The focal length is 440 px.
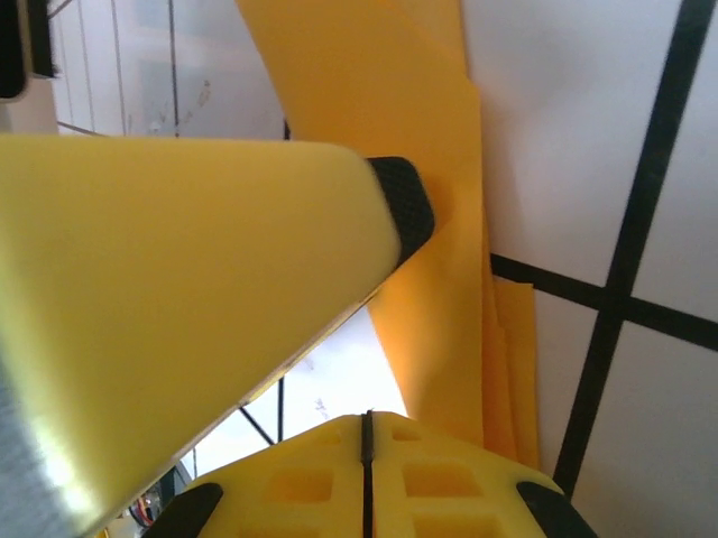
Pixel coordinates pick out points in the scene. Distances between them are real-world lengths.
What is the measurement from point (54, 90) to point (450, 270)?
1.882ft

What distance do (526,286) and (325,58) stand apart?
7.5 centimetres

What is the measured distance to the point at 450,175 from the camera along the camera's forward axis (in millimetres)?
88

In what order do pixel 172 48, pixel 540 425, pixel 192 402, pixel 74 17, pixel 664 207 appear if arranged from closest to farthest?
1. pixel 192 402
2. pixel 664 207
3. pixel 540 425
4. pixel 172 48
5. pixel 74 17

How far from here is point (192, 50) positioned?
180mm

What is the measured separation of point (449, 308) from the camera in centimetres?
9.2

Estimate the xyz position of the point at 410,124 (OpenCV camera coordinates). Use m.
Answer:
(0.011, -0.032, 0.094)

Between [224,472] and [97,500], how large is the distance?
0.034 metres

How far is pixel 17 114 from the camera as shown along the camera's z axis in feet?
1.670

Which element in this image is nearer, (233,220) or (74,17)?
(233,220)

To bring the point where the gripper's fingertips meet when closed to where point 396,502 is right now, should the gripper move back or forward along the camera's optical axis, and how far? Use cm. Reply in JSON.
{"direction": "back", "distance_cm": 3.4}

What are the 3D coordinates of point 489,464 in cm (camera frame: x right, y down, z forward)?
(2.0, 2.9, 6.8)

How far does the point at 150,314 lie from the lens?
0.123ft

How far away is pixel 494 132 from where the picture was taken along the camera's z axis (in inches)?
3.17

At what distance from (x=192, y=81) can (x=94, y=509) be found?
0.610 ft

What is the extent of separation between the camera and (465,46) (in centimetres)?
8.3

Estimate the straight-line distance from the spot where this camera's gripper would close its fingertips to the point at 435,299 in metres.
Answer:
0.032

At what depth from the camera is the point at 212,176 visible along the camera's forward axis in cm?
4.1

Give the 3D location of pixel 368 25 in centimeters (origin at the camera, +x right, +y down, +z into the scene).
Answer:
(0.2, -5.6, 9.8)

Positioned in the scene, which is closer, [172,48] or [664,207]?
[664,207]

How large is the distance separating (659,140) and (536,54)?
0.96 inches

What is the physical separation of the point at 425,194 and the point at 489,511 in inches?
2.05

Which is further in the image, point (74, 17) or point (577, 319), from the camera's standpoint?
point (74, 17)

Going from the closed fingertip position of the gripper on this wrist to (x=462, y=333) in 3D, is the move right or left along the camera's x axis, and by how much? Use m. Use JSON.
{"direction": "right", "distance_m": 0.019}

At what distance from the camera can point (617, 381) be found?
0.070 m

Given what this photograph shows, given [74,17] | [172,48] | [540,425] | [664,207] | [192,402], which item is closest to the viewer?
[192,402]

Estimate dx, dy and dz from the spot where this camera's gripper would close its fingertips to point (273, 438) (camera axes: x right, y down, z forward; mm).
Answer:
(-36, 31, 83)
